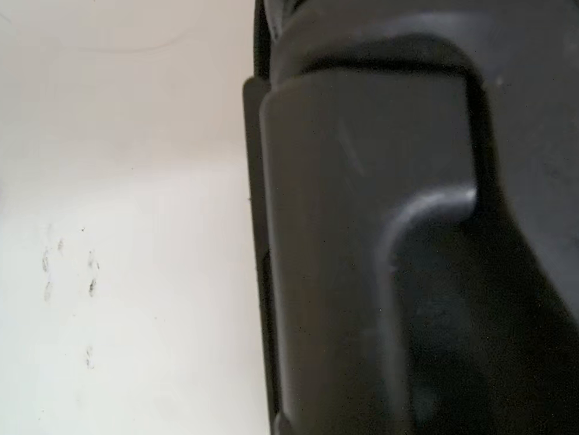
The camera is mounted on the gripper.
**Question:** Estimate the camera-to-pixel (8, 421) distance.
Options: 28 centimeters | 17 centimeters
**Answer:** 28 centimeters

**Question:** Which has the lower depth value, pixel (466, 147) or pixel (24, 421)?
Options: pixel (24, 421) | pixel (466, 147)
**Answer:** pixel (466, 147)

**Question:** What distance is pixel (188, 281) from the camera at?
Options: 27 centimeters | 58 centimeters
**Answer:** 27 centimeters

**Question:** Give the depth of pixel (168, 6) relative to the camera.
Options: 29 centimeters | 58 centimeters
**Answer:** 29 centimeters

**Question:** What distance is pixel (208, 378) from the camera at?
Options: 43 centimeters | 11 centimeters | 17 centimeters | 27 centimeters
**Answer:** 27 centimeters

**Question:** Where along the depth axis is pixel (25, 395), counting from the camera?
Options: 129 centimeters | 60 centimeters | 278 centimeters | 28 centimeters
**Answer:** 28 centimeters

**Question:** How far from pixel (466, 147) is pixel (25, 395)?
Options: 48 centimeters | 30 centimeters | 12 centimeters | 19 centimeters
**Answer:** 30 centimeters

